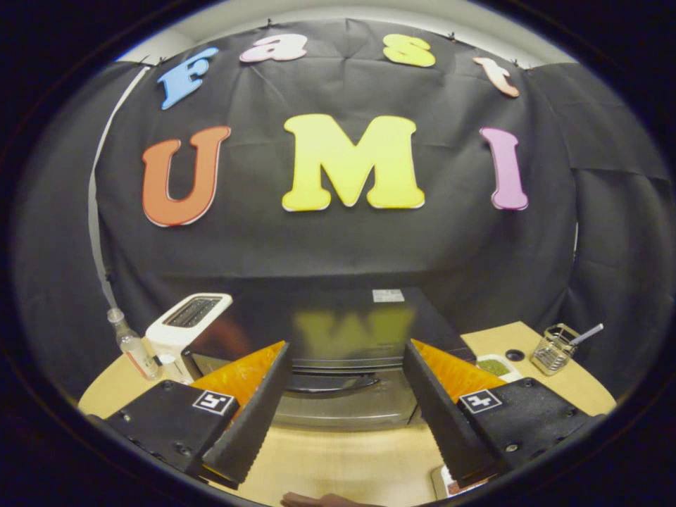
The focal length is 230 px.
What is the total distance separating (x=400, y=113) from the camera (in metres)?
0.496

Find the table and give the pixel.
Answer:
[343, 461]

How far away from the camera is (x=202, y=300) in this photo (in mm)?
413

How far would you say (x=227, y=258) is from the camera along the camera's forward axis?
20.63 inches

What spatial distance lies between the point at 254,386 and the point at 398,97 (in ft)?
2.444

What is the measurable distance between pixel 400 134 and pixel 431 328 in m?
0.537

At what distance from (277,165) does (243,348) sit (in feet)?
1.554

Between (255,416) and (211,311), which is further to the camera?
(211,311)

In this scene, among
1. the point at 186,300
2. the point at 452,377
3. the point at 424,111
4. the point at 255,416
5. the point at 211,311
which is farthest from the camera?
the point at 424,111

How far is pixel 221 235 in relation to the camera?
516mm

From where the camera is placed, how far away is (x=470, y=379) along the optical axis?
0.261 feet

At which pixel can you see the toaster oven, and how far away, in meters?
(343, 352), 0.208 meters

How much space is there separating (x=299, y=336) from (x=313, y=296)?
0.414ft

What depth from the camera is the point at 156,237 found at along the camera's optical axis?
491 mm

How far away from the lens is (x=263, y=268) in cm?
53.3

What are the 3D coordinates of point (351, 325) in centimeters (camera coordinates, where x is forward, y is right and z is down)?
(26.2, 1.5, 10.0)

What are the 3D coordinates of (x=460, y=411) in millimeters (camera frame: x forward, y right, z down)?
(57, 47, 72)

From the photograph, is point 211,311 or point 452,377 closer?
point 452,377

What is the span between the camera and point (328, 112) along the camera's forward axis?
491 millimetres
